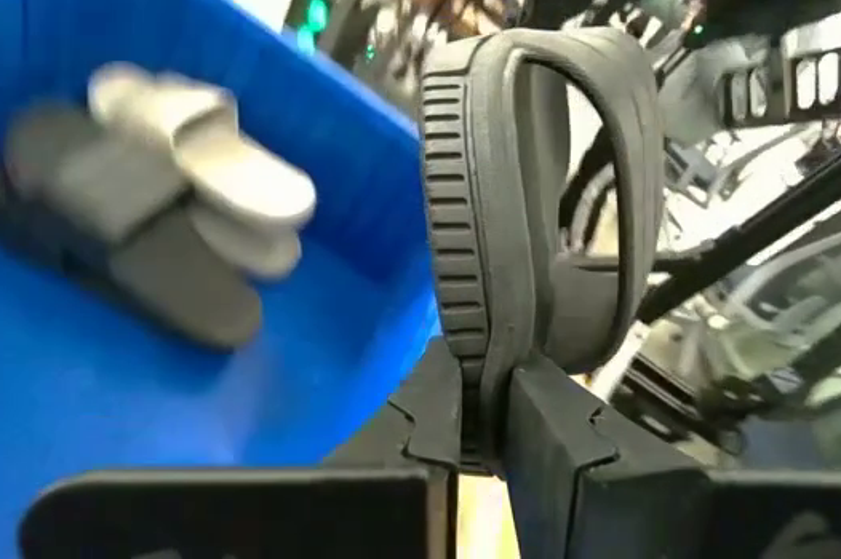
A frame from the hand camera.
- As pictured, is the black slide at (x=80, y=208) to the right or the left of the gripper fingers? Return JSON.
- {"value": "left"}
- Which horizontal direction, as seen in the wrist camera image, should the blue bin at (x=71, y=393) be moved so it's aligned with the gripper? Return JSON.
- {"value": "right"}
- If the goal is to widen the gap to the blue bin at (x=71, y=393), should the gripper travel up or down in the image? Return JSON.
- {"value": "up"}
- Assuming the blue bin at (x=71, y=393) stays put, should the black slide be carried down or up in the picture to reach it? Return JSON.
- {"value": "down"}
